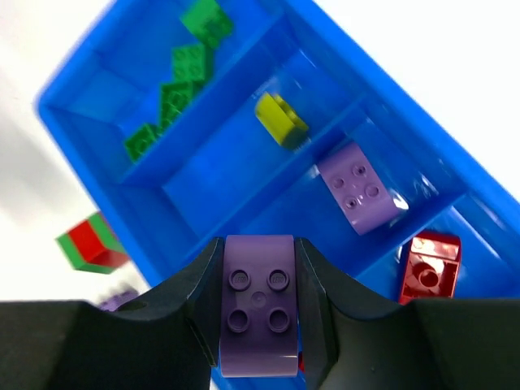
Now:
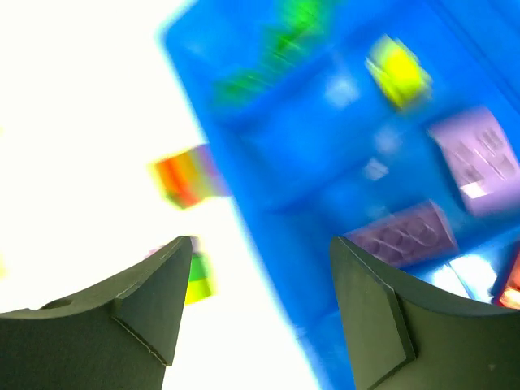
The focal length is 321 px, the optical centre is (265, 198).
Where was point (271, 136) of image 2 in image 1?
[181, 183]
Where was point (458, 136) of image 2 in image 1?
[337, 172]
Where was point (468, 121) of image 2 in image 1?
[340, 155]
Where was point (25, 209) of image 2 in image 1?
out of view
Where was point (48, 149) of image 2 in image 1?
out of view
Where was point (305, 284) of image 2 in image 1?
hidden
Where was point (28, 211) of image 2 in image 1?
out of view
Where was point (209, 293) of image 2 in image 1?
hidden
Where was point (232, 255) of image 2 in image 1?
hidden
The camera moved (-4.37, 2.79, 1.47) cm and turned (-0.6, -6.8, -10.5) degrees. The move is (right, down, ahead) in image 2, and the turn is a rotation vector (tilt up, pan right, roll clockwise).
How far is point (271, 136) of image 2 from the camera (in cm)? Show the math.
In image 1: (181, 183)
Lens distortion: small
Corrected for the turn = (181, 183) rotated by (0.6, 6.8, 10.5) degrees = (225, 169)
Shift in x = 225 - 271 = -46 px
Pixels from centre = 225 - 265 = -40 px
Depth = (focal length * move right - pixels from centre * move ahead) / shift = (321 * (-4.37) - (-40) * 1.47) / (-46) = (-1402.77 - (-58.8)) / (-46) = -1343.97 / (-46) = 29.2 cm
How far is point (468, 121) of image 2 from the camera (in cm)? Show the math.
In image 1: (340, 155)
Lens distortion: small
Corrected for the turn = (340, 155) rotated by (0.6, 6.8, 10.5) degrees = (389, 168)
Shift in x = 389 - 468 = -79 px
Pixels from centre = 389 - 265 = 124 px
Depth = (focal length * move right - pixels from centre * move ahead) / shift = (321 * (-4.37) - 124 * 1.47) / (-79) = (-1402.77 - 182.28) / (-79) = -1585.05 / (-79) = 20.1 cm
